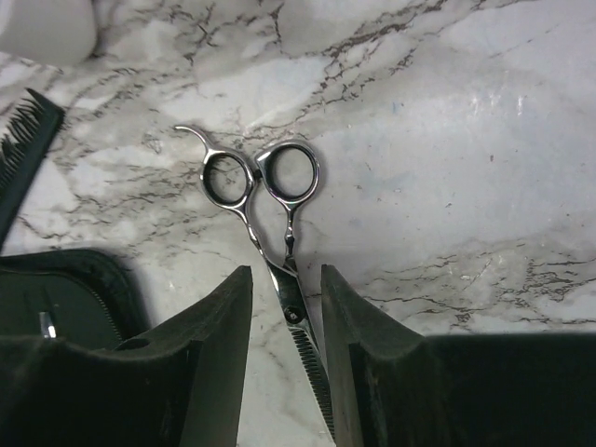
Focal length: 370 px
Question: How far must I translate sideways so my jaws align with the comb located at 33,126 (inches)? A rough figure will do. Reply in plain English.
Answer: I need to move sideways to line up with the comb located at 33,126, and the move is 5 in left.

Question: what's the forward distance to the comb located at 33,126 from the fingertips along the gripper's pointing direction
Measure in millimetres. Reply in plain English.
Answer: The forward offset of the comb located at 33,126 from the gripper's fingertips along the gripper's pointing direction is 74 mm.

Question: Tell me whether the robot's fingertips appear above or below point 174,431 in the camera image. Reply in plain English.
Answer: The robot's fingertips appear above point 174,431 in the camera image.

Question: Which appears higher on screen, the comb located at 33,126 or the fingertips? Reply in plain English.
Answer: In the photo, the comb located at 33,126 appears higher than the fingertips.

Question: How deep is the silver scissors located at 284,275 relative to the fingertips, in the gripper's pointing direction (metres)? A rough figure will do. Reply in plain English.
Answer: The approach-axis offset between the TCP and the silver scissors located at 284,275 is 0.01 m.

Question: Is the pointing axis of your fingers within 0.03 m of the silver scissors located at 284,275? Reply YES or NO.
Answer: YES

